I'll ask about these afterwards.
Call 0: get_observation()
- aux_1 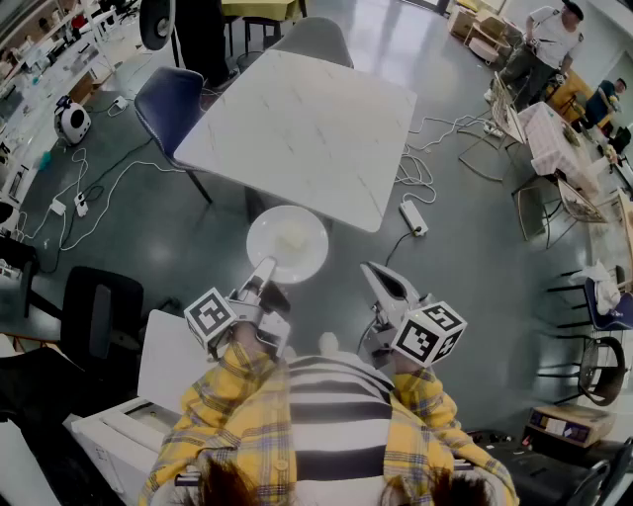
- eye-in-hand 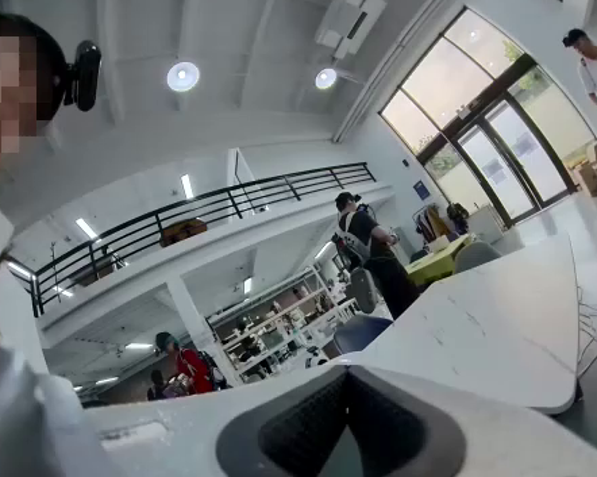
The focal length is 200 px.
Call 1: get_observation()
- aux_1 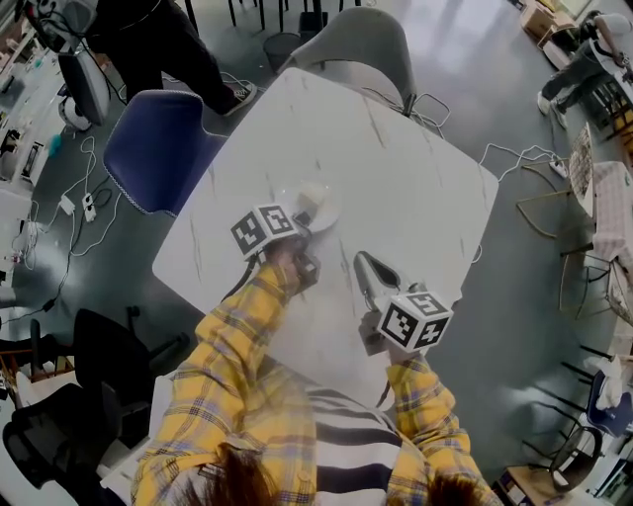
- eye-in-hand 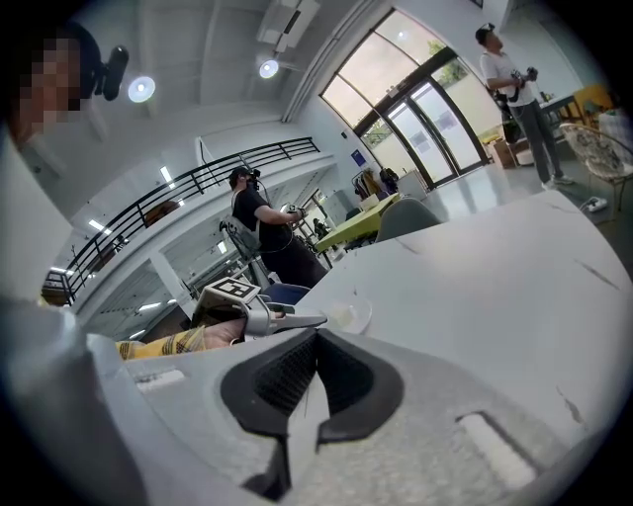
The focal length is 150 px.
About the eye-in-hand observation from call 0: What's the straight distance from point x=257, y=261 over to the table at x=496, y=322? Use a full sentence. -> Taking depth into account, point x=257, y=261 and the table at x=496, y=322 are 4.28 metres apart.
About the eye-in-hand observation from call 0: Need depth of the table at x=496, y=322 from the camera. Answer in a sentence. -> The distance between the camera and the table at x=496, y=322 comes out to 0.29 metres.
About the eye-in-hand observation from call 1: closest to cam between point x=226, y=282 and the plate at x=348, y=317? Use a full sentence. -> In the depth comparison of point x=226, y=282 and the plate at x=348, y=317, the closer one is point x=226, y=282.
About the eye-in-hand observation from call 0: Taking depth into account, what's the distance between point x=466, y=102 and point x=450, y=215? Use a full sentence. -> Measured in 3D, the distance from point x=466, y=102 to point x=450, y=215 is 2.39 metres.
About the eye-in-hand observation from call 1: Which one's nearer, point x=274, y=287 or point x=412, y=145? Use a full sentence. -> Comparing how far point x=274, y=287 and point x=412, y=145 are from the camera, the nearer is point x=274, y=287.
